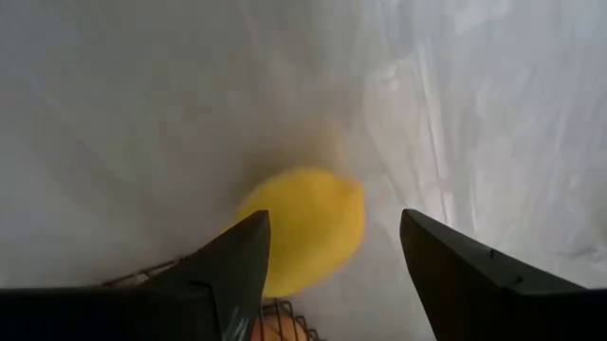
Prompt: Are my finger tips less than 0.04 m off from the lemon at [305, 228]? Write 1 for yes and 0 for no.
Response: 1

